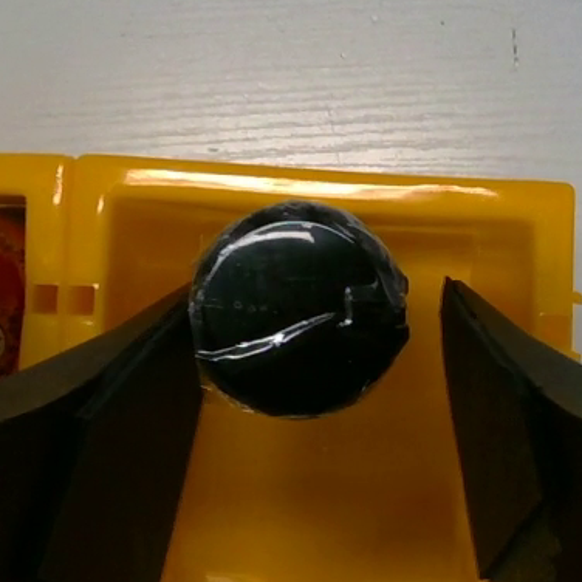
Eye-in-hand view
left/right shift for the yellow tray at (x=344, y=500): 0.3 cm to the right
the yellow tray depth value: 21.3 cm
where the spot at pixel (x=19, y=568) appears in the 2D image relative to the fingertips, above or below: below
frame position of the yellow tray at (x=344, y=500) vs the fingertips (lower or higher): lower
